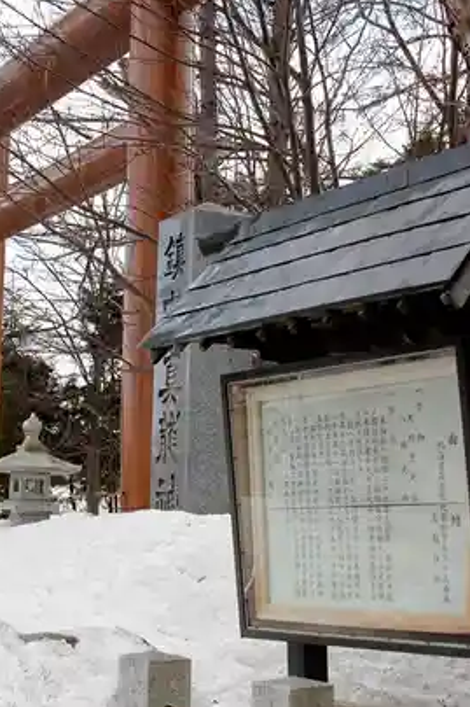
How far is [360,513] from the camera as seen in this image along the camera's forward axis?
3.37 m

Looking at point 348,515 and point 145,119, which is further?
point 145,119

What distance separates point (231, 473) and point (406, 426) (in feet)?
2.61

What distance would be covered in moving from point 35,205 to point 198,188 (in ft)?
7.29

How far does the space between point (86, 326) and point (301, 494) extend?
543 inches

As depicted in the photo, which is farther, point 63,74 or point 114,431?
point 114,431

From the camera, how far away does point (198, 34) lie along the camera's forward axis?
772cm

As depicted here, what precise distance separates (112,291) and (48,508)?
5.27 meters

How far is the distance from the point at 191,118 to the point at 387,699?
14.7ft

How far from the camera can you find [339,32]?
7092 millimetres

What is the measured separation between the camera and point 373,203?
12.0 ft

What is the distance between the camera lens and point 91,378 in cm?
2155

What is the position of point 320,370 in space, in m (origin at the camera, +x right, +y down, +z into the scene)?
(0.29, 0.06, 3.53)

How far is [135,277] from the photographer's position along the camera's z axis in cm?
999

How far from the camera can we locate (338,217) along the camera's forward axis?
3.74m

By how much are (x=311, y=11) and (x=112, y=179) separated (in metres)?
3.84

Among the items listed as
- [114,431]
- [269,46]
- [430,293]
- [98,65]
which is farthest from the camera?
[114,431]

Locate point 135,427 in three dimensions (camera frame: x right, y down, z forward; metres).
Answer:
(-0.98, 0.73, 10.27)

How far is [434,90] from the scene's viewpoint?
6401 mm

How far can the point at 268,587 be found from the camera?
12.0 ft

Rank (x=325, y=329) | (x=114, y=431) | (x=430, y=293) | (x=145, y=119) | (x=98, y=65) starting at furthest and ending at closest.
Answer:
(x=114, y=431)
(x=98, y=65)
(x=145, y=119)
(x=325, y=329)
(x=430, y=293)

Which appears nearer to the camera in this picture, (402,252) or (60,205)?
(402,252)

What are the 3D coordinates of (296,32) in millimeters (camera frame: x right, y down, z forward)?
(361, -1901, 6406)
